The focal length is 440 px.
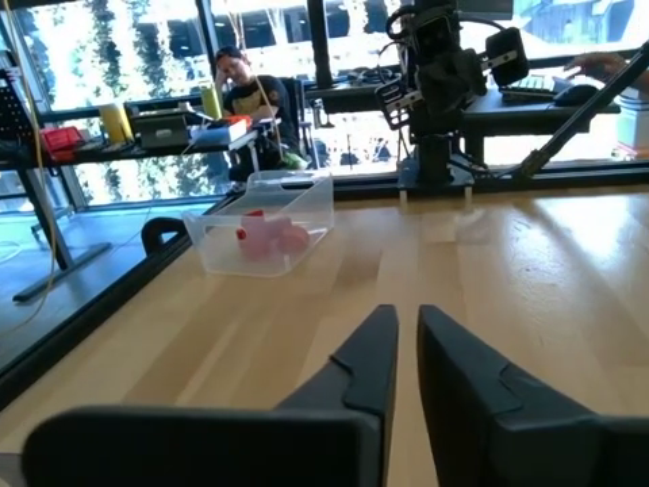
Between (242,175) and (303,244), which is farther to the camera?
(242,175)

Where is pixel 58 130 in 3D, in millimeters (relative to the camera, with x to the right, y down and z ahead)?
(-1338, -572, 2318)

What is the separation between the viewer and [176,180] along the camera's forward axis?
145.25 inches

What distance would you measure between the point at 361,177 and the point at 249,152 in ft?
5.74

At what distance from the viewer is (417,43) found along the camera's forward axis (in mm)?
566

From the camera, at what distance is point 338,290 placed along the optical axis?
492 mm

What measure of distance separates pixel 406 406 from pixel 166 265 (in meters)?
0.41

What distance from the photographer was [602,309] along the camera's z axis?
1.265 feet

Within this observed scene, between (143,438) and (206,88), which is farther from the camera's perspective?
(206,88)

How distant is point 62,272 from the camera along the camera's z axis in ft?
9.92

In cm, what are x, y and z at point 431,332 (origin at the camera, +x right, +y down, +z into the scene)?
(2.1, 1.7, 8.4)

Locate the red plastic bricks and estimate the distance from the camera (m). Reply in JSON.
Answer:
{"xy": [264, 233], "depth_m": 0.524}

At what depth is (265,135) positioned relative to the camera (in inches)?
99.82

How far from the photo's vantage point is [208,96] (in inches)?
94.33

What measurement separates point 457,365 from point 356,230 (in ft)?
1.89

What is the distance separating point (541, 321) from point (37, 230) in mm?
4029

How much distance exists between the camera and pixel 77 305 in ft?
8.53

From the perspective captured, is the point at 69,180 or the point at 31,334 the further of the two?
the point at 69,180
